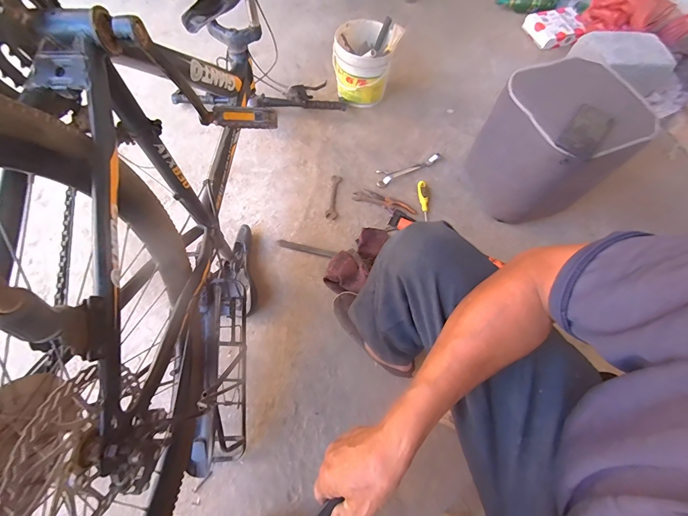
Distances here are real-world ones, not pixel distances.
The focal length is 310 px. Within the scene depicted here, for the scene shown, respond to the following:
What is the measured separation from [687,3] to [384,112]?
4.182 ft

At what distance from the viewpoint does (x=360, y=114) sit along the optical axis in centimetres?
115.1

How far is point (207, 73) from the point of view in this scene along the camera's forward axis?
608mm

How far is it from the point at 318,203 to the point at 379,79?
0.483 m

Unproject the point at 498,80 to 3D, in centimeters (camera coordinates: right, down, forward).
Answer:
(58.2, -66.9, 116.0)

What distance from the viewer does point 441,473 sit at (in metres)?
0.674

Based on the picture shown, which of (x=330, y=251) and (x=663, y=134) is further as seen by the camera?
(x=663, y=134)

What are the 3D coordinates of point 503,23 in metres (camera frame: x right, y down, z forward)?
(0.710, -1.047, 1.371)

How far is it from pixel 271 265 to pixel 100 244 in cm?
57.3

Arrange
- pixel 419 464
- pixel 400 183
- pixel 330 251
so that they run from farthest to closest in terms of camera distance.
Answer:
pixel 400 183 > pixel 330 251 > pixel 419 464

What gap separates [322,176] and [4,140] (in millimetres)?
813

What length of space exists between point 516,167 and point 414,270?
24.14 inches

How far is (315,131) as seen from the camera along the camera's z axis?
109.9 cm

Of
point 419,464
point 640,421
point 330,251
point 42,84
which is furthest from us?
point 330,251

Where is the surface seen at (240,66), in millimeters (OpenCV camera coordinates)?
(-284, -525, 844)

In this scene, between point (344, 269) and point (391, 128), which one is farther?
point (391, 128)

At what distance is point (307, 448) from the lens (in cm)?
70.5

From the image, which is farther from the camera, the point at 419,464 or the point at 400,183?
the point at 400,183

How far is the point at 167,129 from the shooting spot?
3.307ft

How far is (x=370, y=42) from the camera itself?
1087mm

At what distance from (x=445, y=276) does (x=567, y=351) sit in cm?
15.5

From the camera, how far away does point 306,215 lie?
960mm

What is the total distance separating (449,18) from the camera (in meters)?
1.383
